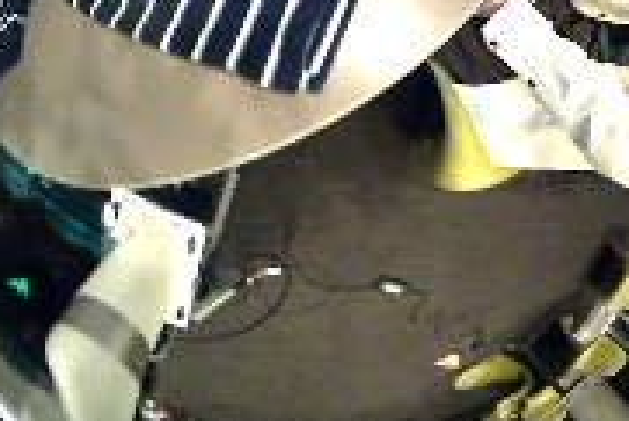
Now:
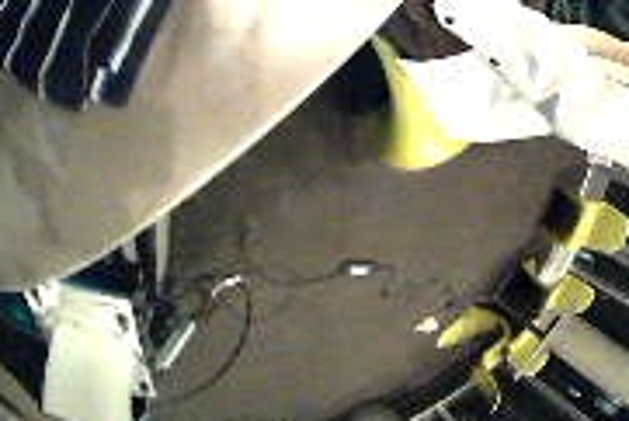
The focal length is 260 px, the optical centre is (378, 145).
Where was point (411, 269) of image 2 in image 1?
[444, 300]
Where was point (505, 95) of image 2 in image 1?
[544, 122]
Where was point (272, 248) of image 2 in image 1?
[316, 250]
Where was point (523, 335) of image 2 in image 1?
[544, 391]
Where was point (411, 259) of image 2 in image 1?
[446, 290]
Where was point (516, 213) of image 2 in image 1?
[561, 264]
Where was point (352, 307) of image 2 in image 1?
[378, 325]
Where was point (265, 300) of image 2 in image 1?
[298, 298]
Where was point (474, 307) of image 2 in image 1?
[500, 354]
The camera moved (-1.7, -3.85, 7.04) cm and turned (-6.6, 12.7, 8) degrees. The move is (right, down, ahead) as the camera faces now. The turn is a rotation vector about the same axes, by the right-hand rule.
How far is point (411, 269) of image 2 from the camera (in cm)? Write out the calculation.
Same point in image 1: (444, 300)
Lens distortion: too large to triangulate
Depth ~ 143.7 cm
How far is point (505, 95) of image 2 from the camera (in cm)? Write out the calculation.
Same point in image 1: (544, 122)
Lens distortion: too large to triangulate
Depth ~ 43.5 cm
